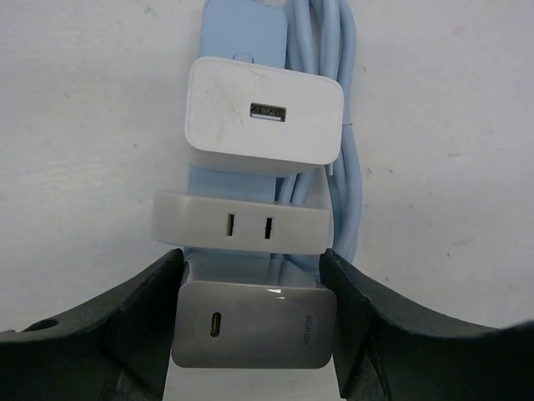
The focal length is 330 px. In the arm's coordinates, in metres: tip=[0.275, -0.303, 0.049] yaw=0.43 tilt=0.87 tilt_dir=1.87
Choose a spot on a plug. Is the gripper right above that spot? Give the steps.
Plug: pixel (251, 312)
Where the gripper would land: (254, 257)
Gap right in the picture ~ -0.006 m
Gap up in the picture ~ -0.013 m
Picture right, in the arm's axes = (cos(yaw), sin(yaw)) = (cos(0.43), sin(0.43)) = (0.909, 0.417)
Picture up, in the arm's axes = (-sin(yaw), cos(yaw)) = (-0.417, 0.909)
Move = gap right * picture right + gap up * picture up = -0.006 * (0.909, 0.417) + (-0.013) * (-0.417, 0.909) = (0.000, -0.014) m
New position = tip + move = (0.275, -0.303) + (0.000, -0.014) = (0.275, -0.317) m
Length of the move = sqrt(0.000**2 + (-0.014)**2) = 0.014 m
Lined up (within 0.02 m)? 0.014 < 0.02, so yes
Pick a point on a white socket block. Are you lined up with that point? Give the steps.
White socket block: pixel (259, 119)
Where the gripper would land: (254, 257)
Gap right in the picture ~ -0.004 m
Gap up in the picture ~ 0.052 m
Picture right, in the arm's axes = (cos(yaw), sin(yaw)) = (cos(0.43), sin(0.43)) = (0.909, 0.417)
Picture up, in the arm's axes = (-sin(yaw), cos(yaw)) = (-0.417, 0.909)
Move = gap right * picture right + gap up * picture up = -0.004 * (0.909, 0.417) + 0.052 * (-0.417, 0.909) = (-0.025, 0.046) m
New position = tip + move = (0.275, -0.303) + (-0.025, 0.046) = (0.250, -0.257) m
Length of the move = sqrt((-0.025)**2 + 0.046**2) = 0.052 m
Lined up (within 0.02 m)? 0.052 >= 0.02, so no
